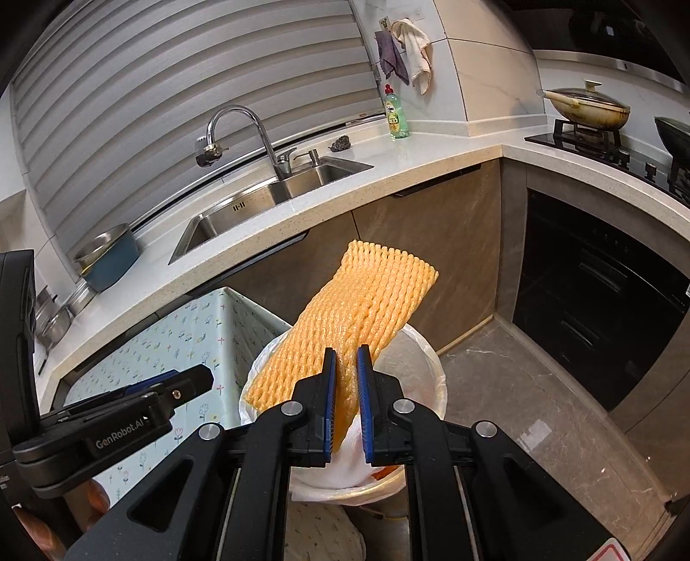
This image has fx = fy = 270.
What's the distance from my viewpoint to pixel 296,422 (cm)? 7.3 cm
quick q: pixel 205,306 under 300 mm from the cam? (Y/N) N
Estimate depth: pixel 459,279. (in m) 0.825 m
